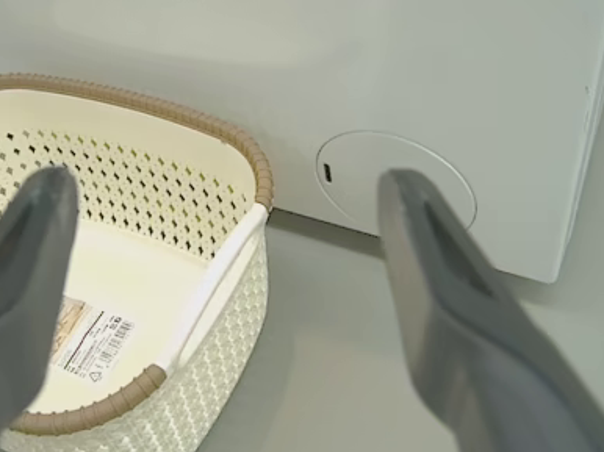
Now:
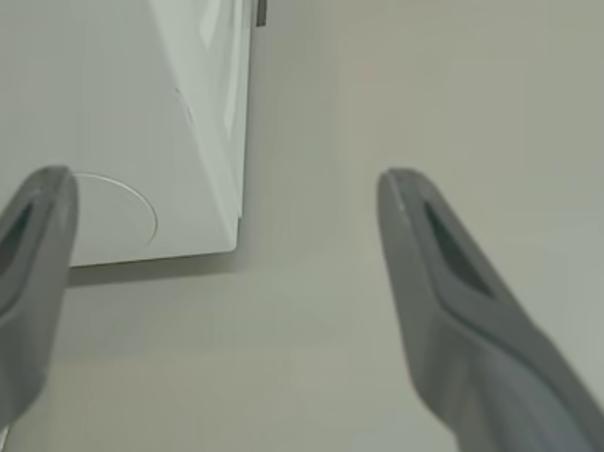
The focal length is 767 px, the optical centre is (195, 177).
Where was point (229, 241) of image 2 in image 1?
[552, 269]
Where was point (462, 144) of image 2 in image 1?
out of view
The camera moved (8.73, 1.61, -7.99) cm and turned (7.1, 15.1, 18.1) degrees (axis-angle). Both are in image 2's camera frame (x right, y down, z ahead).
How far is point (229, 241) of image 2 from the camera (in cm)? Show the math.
Same point in image 1: (552, 269)
Lens distortion: small
Without the rotation = (552, 269) rotated by (-7.1, -15.1, -18.1) degrees = (358, 276)
Parallax in x = 358 − 229 = 129 px
Pixels from centre = 358 − 195 = 163 px
Depth = (focal length × move right − pixels from centre × move ahead) / parallax = (767 × 8.73 − 163 × (-7.99)) / 129 = (6695.91 − (-1302.37)) / 129 = 7998.28 / 129 = 62.0 cm
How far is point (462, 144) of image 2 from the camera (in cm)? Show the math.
Same point in image 1: out of view, so can't triangulate
Depth ≈ 71.9 cm
